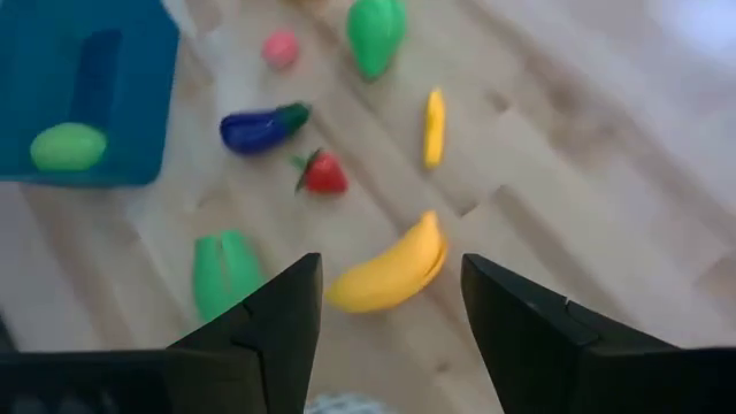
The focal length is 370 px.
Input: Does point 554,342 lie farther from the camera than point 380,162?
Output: nope
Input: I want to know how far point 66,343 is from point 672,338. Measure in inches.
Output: 18.2in
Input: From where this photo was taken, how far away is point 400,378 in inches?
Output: 10.5in
